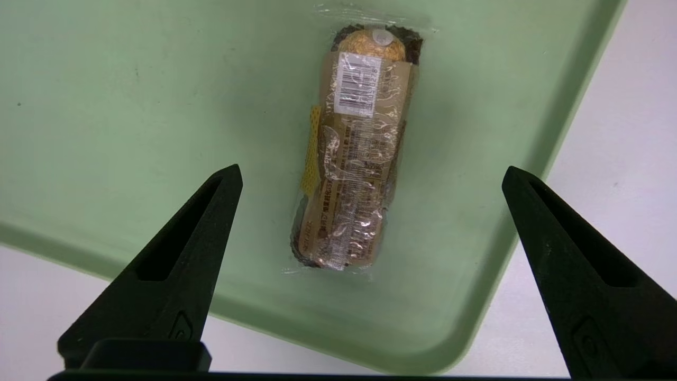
Prompt: Give your best guess for how wide the food is. Use meters.
Response: around 0.041 metres

Prompt: How long is the food in reality (meters)?
Response: around 0.114 metres

Prompt: Which is more close to camera, the food or the green tray?
Response: the food

